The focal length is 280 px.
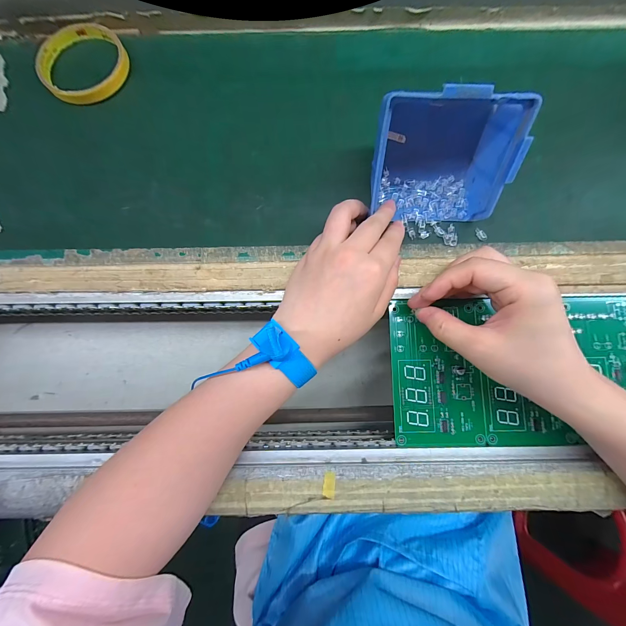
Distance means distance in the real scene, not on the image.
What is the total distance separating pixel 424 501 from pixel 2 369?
1.735 feet

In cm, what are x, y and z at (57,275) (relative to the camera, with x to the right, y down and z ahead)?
(-22.5, -3.3, 24.7)

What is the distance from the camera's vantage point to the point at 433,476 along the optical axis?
0.226 meters

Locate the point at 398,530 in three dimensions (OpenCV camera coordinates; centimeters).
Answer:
(10.0, 25.3, 32.7)

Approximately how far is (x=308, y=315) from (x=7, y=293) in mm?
271

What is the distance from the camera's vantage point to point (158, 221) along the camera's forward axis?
255 millimetres

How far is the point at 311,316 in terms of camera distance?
20.4 cm

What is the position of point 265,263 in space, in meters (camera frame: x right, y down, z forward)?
(-0.042, -0.044, 0.249)

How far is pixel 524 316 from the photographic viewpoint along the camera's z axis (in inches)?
6.90

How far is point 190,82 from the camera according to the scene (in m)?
0.278

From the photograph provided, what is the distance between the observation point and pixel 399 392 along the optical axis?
0.245 m

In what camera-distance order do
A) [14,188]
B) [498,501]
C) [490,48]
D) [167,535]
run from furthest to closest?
1. [490,48]
2. [14,188]
3. [498,501]
4. [167,535]

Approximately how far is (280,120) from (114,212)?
18.0 centimetres

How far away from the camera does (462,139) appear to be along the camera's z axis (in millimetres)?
237

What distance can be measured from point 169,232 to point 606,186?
405 millimetres

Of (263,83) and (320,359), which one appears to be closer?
(320,359)

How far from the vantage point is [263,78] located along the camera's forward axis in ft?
0.913

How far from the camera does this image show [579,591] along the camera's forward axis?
0.628 m

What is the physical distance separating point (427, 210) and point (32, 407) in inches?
20.22

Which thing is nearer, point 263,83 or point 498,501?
point 498,501

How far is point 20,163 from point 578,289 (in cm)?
51.9

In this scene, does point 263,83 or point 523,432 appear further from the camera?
point 263,83

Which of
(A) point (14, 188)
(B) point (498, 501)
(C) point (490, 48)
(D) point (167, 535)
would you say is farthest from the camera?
(C) point (490, 48)
